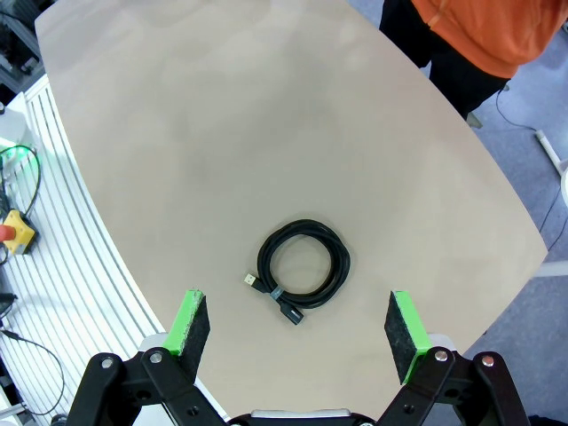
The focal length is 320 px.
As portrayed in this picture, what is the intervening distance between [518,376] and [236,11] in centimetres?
191.7

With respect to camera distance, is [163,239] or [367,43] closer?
[163,239]

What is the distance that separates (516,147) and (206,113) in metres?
1.714

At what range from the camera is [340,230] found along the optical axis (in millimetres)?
458

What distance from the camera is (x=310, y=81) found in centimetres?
50.2

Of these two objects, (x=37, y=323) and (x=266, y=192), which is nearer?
(x=266, y=192)

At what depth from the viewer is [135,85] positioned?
1.657 feet

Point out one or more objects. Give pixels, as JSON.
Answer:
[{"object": "cable", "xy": [303, 265]}]

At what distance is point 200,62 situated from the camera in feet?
1.676

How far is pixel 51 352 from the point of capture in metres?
0.559

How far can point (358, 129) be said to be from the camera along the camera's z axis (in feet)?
1.596

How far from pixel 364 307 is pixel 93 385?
0.409 metres

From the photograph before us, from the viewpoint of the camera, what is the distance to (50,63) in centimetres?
52.5

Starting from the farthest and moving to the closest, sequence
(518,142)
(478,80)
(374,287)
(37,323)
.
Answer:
1. (518,142)
2. (478,80)
3. (37,323)
4. (374,287)

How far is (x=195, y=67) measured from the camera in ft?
1.672

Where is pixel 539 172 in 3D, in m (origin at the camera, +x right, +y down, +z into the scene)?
(1.441, -0.272, 1.409)

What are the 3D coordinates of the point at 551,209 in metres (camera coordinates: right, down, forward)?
(1.501, -0.065, 1.370)

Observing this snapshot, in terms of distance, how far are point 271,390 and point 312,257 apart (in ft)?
0.668
